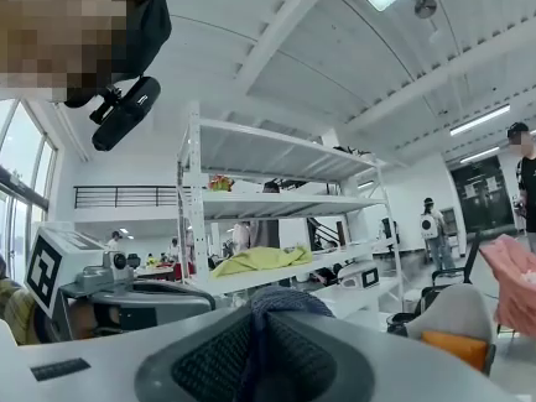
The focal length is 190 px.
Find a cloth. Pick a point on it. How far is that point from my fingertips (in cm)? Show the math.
Where the fingertips would meet: pixel (246, 306), depth ≈ 10.7 cm
Cloth: pixel (259, 259), depth ≈ 111.7 cm
Forward = object depth − fingertip depth = 111.7 − 10.7 = 101.0 cm
Right of the fingertips ≈ 1.3 cm
Down from the fingertips ≈ 19.5 cm
Total distance = √(forward² + right² + down²) = √(101.0² + 1.3² + 19.5²) = 102.9 cm
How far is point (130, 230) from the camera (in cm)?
617.5
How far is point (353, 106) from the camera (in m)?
2.342
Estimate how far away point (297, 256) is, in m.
1.072
